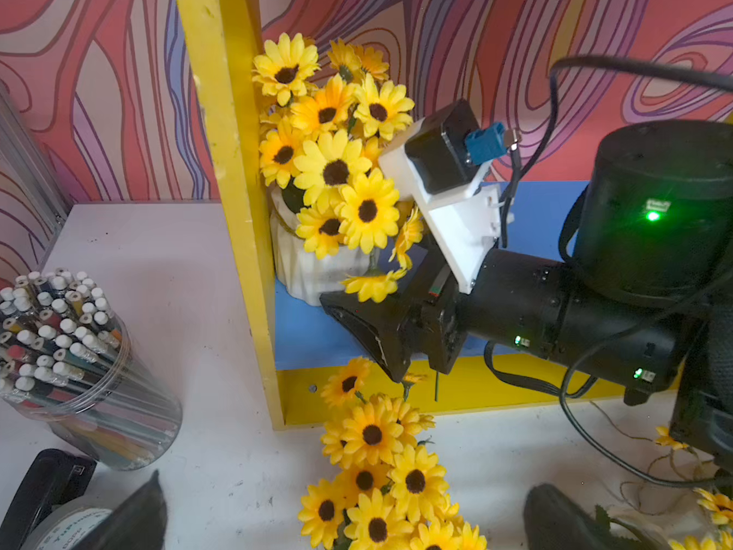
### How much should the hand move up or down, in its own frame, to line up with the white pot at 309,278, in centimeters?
Shift 2.8 cm down.

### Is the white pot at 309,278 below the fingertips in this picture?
No.

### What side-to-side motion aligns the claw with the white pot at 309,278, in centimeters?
Looks like 2.5 cm to the left.

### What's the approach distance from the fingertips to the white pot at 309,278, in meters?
The white pot at 309,278 is 0.196 m ahead.

